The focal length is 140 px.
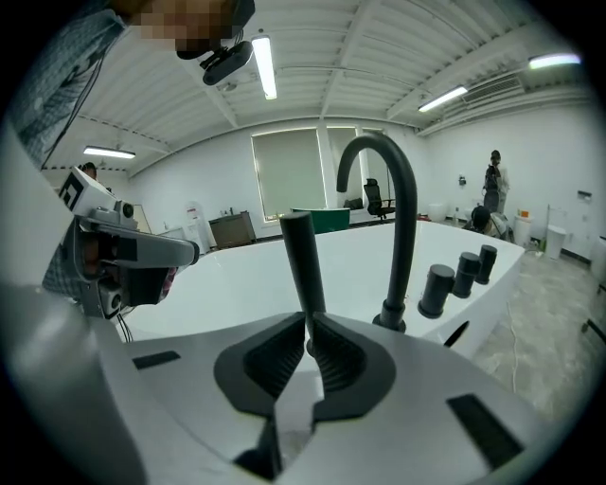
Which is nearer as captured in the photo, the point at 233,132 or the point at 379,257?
the point at 379,257

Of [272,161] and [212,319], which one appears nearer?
[212,319]

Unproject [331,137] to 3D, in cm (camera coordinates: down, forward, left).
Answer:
(-258.5, 308.1, -67.9)

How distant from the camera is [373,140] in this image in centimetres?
15.6

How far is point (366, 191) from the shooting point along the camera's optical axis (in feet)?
10.184

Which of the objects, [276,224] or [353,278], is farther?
[276,224]

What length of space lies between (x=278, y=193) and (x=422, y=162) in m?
4.262

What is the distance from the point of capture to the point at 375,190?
3117 millimetres

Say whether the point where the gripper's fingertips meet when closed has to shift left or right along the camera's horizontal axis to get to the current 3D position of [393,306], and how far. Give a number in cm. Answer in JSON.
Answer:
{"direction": "right", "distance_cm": 13.8}

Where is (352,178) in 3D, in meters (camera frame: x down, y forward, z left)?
(-1.627, 3.430, -1.247)

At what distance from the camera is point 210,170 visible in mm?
2912

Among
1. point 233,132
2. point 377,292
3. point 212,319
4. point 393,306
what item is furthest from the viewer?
point 233,132

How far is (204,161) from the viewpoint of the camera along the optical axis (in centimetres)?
282.0

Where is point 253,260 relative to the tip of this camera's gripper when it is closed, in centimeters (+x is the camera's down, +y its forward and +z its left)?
(6.5, 70.7, 29.8)

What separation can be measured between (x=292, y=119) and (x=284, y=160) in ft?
3.437

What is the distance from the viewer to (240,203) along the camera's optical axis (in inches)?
126.91

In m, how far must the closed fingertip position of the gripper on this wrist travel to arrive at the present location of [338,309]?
0.915

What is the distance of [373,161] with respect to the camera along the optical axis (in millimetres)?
3338

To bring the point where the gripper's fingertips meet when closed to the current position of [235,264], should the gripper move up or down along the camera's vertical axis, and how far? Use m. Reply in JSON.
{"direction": "down", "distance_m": 0.089}

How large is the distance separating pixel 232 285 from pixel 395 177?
0.887 m

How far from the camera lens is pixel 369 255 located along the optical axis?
90.1 cm

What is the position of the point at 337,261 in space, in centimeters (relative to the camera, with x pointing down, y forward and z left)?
(13.5, 90.6, -21.3)

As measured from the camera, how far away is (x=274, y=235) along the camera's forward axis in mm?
3526

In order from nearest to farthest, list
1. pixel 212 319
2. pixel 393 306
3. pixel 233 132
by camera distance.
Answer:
pixel 393 306, pixel 212 319, pixel 233 132

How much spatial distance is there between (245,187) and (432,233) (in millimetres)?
3511

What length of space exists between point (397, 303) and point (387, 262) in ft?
2.777

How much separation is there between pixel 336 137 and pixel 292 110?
4.166 ft
